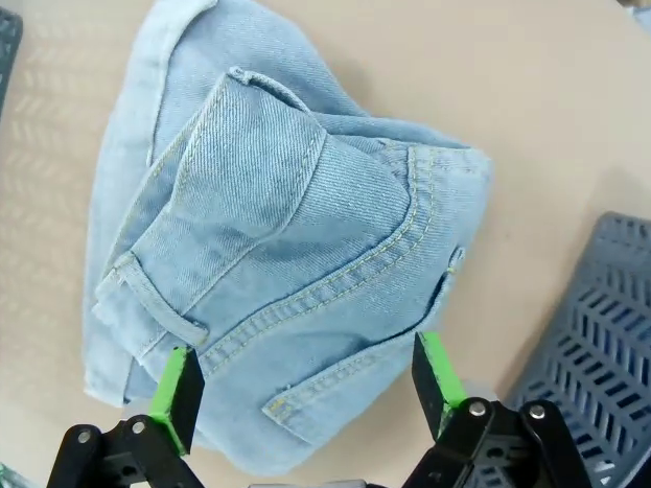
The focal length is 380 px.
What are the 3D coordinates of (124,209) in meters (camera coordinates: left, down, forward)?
(0.101, -0.018, 0.173)

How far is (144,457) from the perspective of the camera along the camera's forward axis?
7.7 centimetres

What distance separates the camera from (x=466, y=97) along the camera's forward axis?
0.635 feet

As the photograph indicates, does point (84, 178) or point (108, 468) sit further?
point (84, 178)

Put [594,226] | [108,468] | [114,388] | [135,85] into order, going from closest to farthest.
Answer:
[108,468], [135,85], [114,388], [594,226]

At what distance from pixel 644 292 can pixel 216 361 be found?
23.2 centimetres

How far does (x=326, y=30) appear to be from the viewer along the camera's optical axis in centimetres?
18.2

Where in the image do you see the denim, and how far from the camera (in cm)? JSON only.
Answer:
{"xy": [294, 244], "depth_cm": 14.6}

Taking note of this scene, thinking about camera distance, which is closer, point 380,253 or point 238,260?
point 380,253

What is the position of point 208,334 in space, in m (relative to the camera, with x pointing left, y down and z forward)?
(0.058, 0.045, 0.180)

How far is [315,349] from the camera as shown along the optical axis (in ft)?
0.576

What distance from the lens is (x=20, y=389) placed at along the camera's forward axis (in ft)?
0.734

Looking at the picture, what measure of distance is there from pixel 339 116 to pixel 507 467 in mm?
150

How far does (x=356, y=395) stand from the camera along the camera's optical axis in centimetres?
18.2

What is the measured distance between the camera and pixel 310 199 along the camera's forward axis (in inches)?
5.15

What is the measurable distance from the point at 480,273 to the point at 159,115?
19.9cm

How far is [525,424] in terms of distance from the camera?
0.083 metres

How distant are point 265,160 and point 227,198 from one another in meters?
0.019
